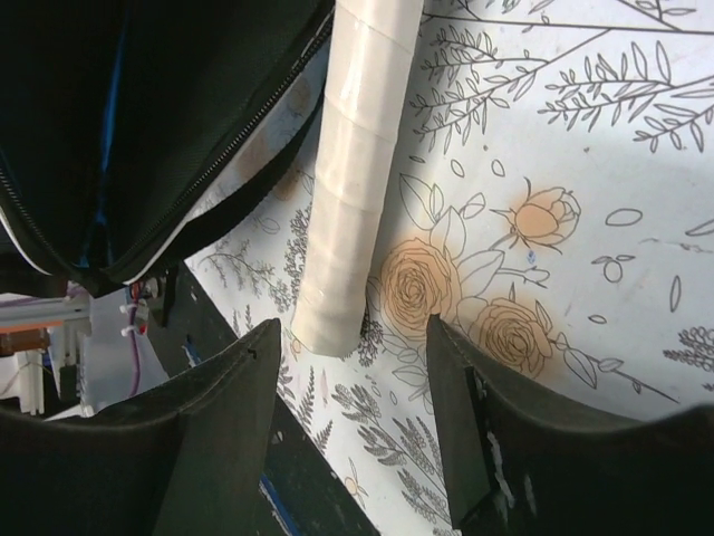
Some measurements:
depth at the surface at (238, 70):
167 mm
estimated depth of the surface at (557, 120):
121 mm
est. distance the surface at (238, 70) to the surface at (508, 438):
159 mm
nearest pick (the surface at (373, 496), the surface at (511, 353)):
the surface at (511, 353)
